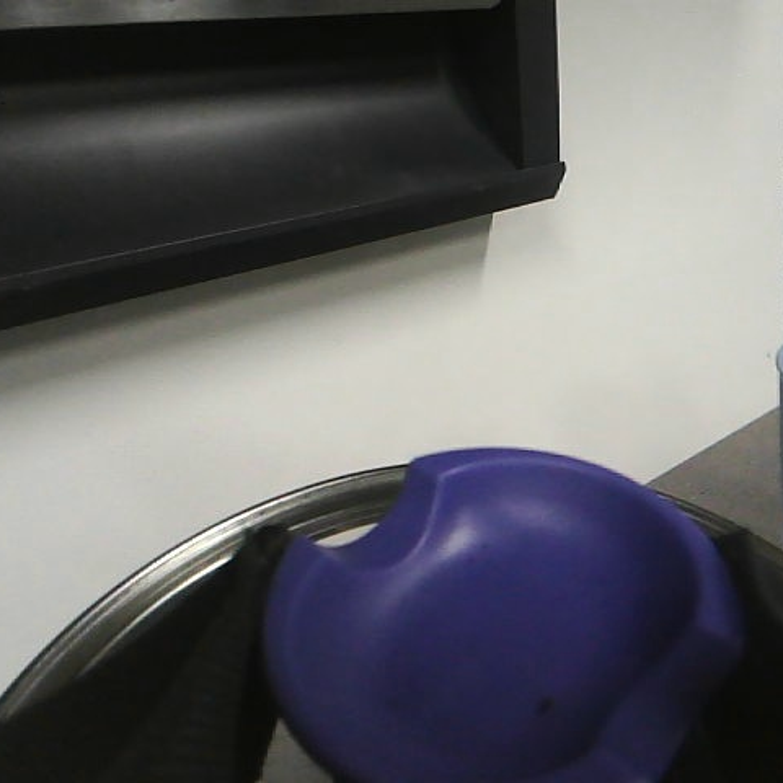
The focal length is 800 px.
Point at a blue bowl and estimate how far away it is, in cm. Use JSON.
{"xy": [532, 623], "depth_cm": 9.6}
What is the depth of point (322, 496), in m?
0.235
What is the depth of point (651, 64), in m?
0.647
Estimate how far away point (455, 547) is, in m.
0.101
